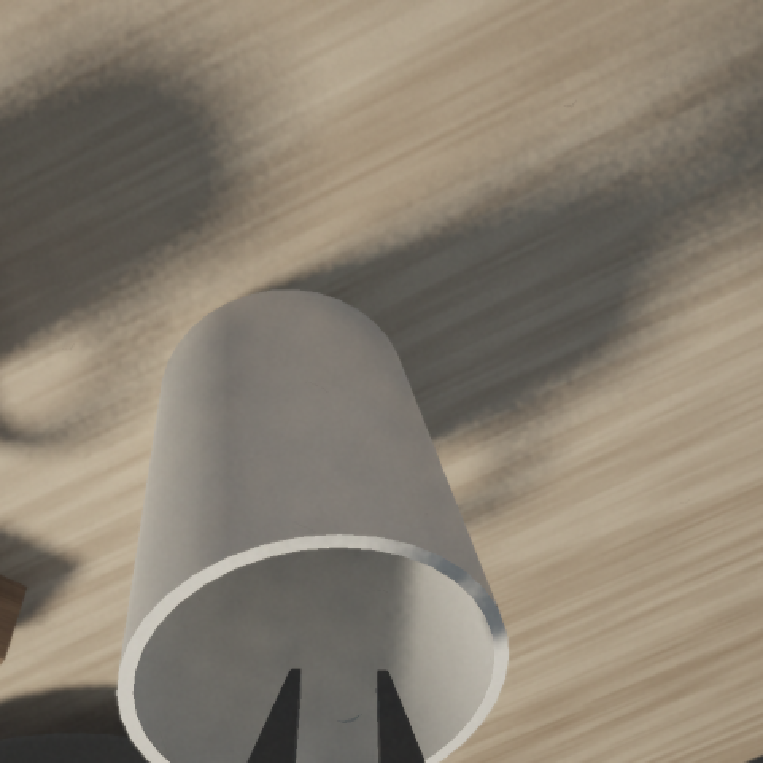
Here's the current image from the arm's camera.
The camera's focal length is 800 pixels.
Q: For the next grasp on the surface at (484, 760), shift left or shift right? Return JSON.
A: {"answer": "right"}
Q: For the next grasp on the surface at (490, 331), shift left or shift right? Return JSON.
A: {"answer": "right"}
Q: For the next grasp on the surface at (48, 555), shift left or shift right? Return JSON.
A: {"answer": "left"}
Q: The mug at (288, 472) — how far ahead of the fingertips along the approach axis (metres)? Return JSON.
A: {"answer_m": 0.013}
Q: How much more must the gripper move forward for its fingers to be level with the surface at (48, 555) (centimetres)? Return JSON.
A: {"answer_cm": 10.4}
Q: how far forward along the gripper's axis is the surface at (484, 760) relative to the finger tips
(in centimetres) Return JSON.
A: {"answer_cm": 14.5}
